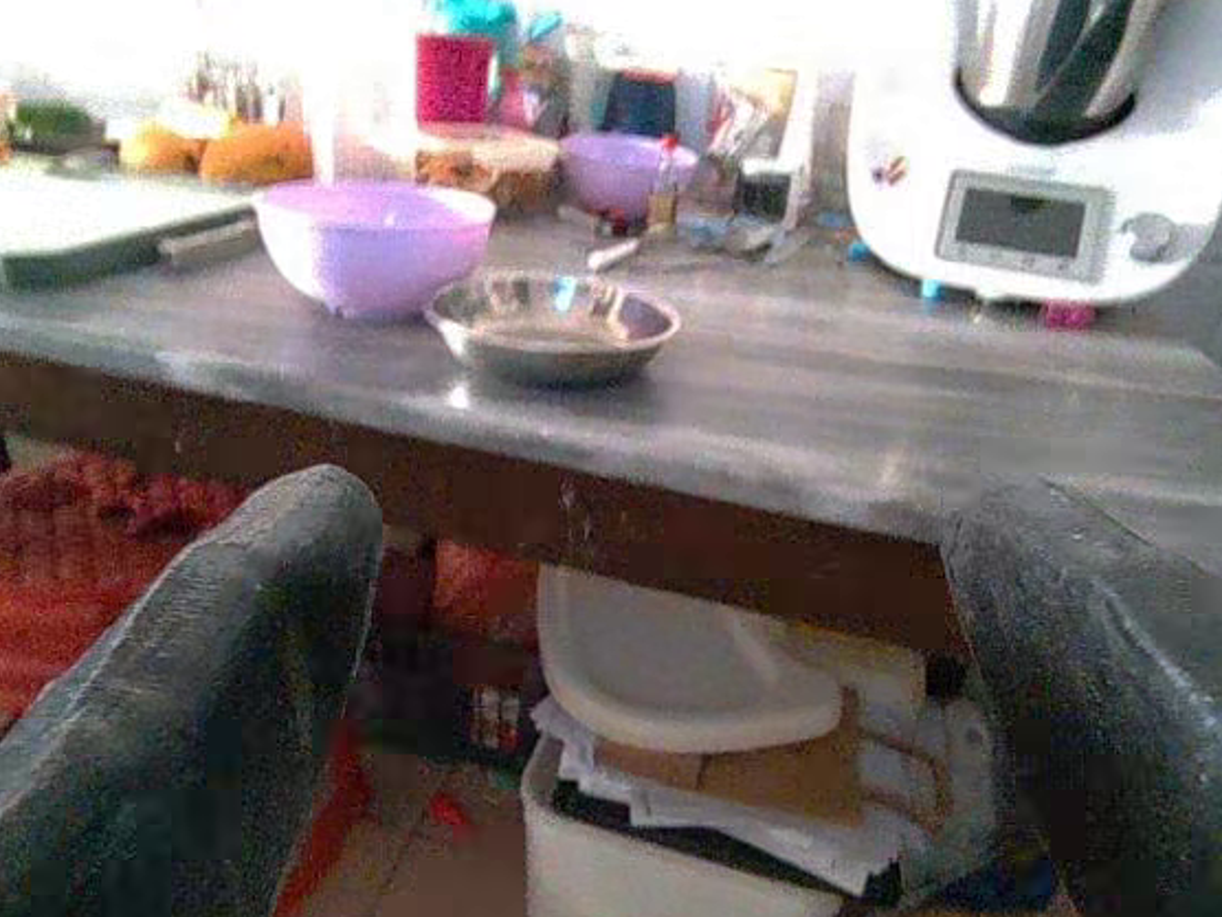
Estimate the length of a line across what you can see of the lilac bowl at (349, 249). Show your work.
Actual size ≈ 12.7 cm
Endpoints: (264, 249), (486, 249)
Size in the image = 486 − 264 = 222 px
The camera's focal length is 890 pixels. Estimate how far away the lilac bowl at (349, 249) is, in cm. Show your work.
Distance from the camera = focal length × actual size ÷ size in the image = 890 × 12.7 ÷ 222 = 50.9 cm
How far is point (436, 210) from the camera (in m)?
0.590
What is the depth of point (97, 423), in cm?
51.0
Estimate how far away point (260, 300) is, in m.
0.552
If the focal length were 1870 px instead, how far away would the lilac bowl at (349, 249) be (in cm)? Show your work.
Distance from the camera = focal length × actual size ÷ size in the image = 1870 × 12.7 ÷ 222 = 107.0 cm
